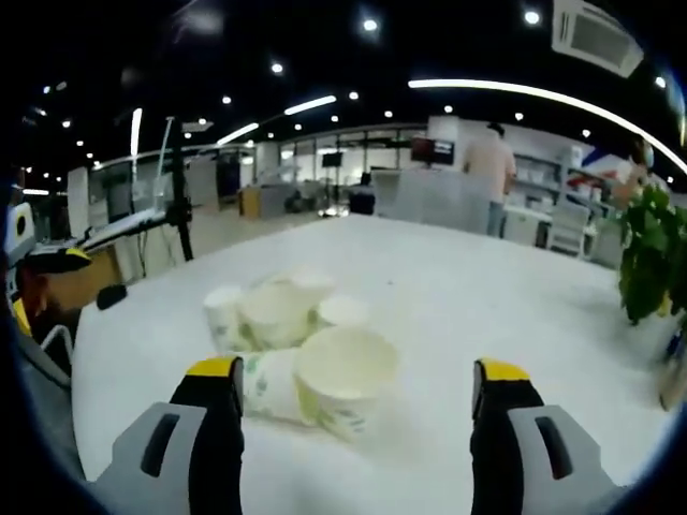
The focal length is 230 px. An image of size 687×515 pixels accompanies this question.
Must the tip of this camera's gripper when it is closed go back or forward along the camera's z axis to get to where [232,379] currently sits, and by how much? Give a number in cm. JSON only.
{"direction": "back", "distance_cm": 4.9}

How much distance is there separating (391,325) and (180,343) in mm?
306

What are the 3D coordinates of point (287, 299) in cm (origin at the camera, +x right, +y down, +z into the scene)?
(-6.7, 3.9, 22.0)

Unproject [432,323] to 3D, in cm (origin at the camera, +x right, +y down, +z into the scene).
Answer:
(11.5, 9.1, 31.2)

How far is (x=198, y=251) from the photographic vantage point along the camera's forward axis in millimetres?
2969

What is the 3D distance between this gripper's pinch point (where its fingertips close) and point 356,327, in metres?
0.05

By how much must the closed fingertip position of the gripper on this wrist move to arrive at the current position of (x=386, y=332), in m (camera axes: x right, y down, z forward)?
(0.034, 0.041, 0.170)

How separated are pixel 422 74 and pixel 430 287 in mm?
3924

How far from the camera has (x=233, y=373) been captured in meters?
0.08

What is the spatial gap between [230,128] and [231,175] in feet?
4.41

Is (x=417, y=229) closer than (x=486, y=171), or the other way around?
(x=417, y=229)

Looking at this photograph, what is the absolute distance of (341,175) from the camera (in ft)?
17.78

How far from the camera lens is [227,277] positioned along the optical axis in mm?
442

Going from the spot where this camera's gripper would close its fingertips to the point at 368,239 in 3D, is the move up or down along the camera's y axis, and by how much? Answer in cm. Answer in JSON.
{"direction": "up", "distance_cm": 12.4}

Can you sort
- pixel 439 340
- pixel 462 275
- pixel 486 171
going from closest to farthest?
1. pixel 439 340
2. pixel 462 275
3. pixel 486 171

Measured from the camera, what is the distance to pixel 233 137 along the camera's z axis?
4.71 meters

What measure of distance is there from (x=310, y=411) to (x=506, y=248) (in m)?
0.81

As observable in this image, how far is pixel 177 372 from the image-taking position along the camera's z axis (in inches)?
7.42

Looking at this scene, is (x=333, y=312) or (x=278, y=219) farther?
(x=278, y=219)

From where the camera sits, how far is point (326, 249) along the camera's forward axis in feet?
2.04

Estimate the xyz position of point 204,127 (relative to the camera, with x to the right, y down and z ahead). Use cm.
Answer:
(-368.1, -331.2, 397.8)

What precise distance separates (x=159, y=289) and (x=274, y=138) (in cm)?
574.1

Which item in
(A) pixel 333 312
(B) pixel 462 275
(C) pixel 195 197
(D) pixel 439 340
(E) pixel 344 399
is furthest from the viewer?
(C) pixel 195 197

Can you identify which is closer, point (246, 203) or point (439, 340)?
point (439, 340)

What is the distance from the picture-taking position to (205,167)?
4743mm

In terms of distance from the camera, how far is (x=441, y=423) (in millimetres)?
160

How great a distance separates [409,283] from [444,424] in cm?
29.6
